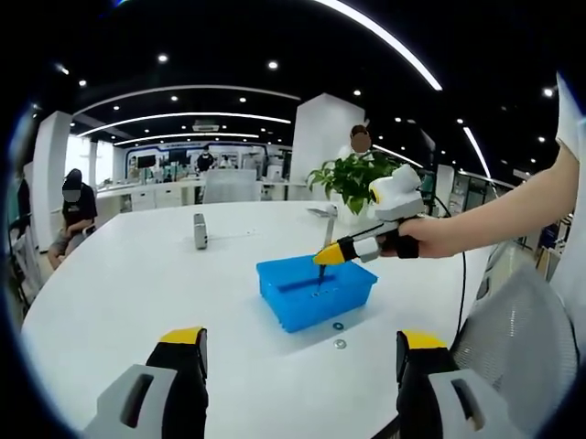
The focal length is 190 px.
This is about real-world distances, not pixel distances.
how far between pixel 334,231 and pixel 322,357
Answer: around 21.3 in
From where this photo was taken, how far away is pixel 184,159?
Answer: around 157.5 in
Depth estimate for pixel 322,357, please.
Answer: around 8.1 in
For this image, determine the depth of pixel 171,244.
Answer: around 17.9 in
